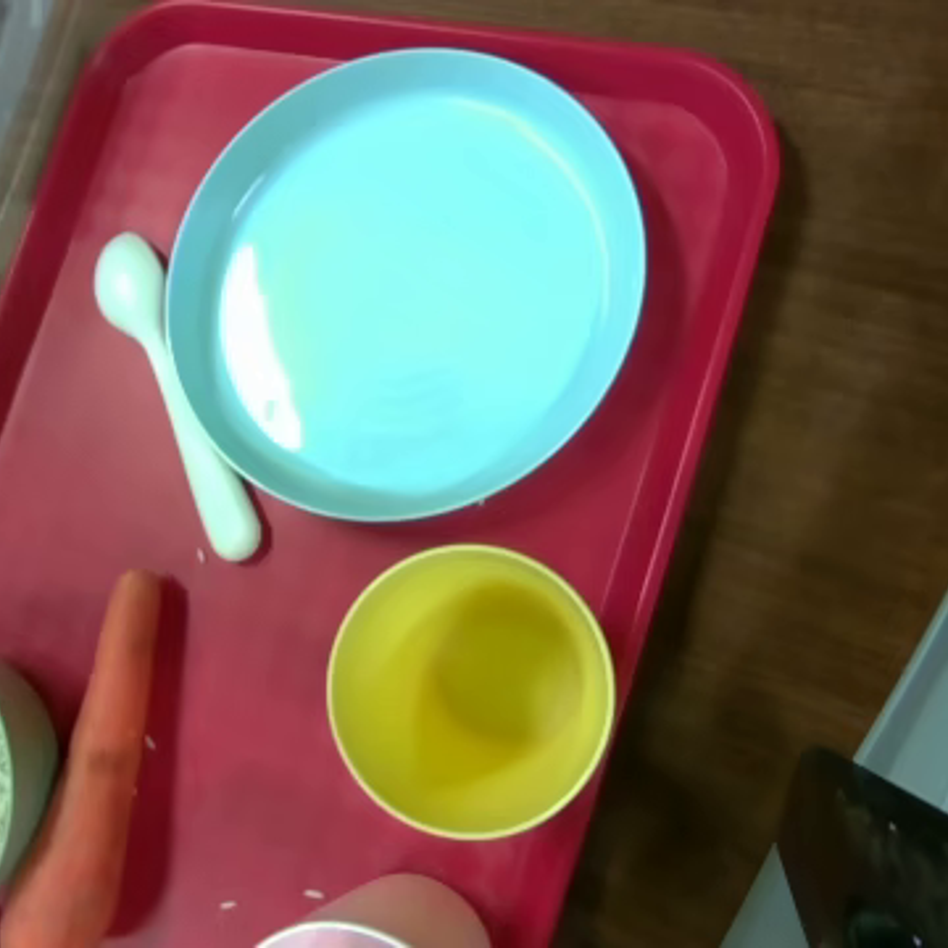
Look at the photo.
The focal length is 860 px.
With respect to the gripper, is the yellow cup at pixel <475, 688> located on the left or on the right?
Right
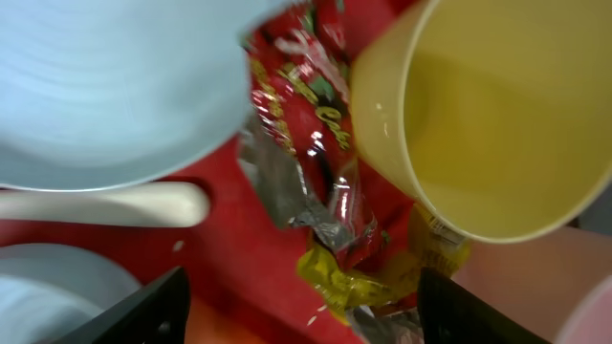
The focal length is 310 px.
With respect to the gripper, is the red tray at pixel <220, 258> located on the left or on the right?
Left
